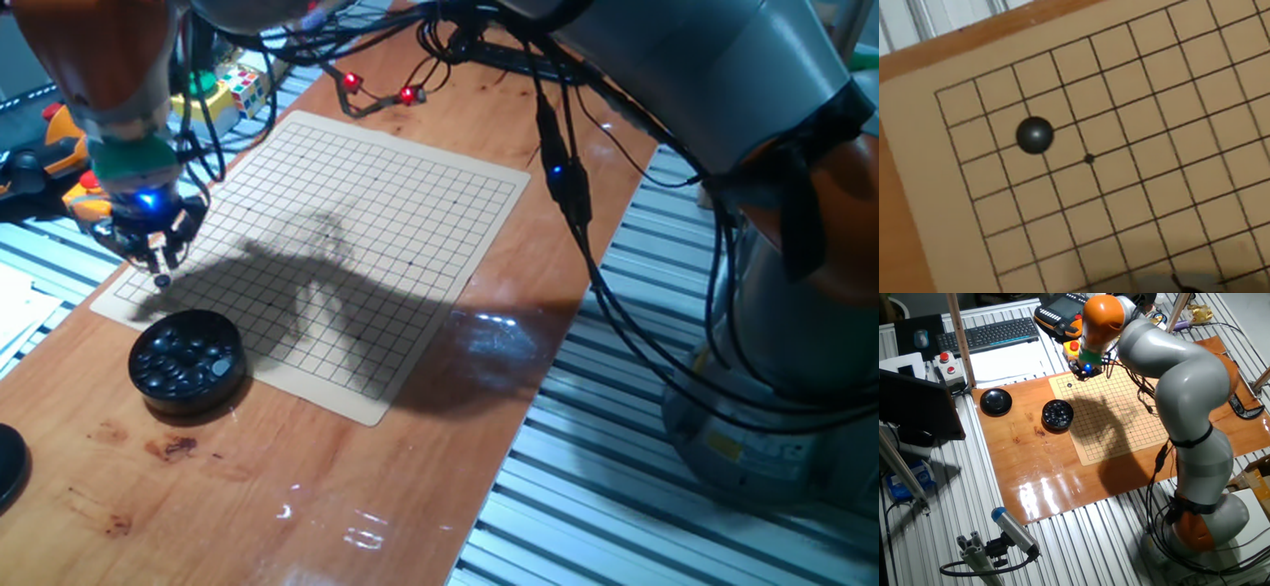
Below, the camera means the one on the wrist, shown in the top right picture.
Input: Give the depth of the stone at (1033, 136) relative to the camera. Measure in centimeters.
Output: 35.2 centimeters.
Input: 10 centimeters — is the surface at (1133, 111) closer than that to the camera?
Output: No.
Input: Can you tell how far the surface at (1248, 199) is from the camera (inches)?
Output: 13.7 inches.
